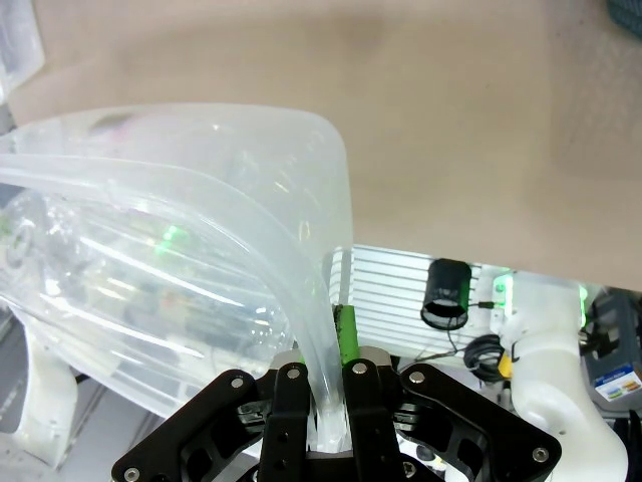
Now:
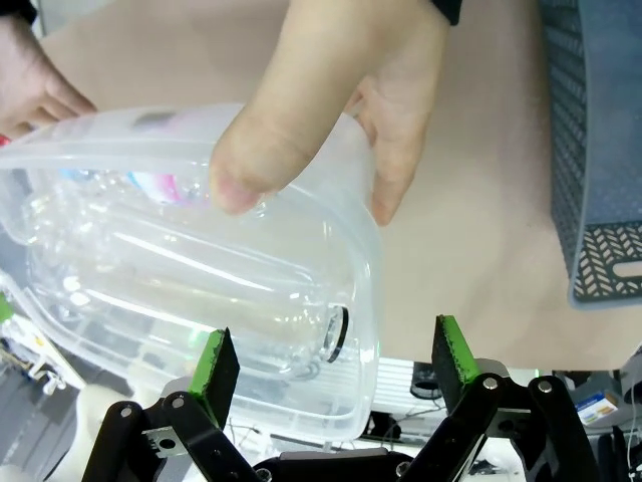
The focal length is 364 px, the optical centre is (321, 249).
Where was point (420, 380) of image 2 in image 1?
[431, 302]
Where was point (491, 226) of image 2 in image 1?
[532, 15]
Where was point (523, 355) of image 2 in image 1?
[578, 257]
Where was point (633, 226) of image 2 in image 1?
out of view
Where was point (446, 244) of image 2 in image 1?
[472, 40]
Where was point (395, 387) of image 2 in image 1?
[403, 320]
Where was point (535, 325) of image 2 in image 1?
[598, 202]
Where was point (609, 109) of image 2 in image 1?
out of view
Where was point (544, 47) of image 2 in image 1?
out of view
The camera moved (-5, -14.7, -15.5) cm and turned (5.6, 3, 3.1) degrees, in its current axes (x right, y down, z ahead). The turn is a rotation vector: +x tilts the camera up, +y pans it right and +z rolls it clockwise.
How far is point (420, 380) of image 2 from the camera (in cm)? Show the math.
Match in image 1: (431, 302)
Lens distortion: too large to triangulate
Depth by eye: about 73.1 cm
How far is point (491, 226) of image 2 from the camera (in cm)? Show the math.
Match in image 1: (532, 15)
Lens distortion: too large to triangulate
Depth by eye: about 39.4 cm
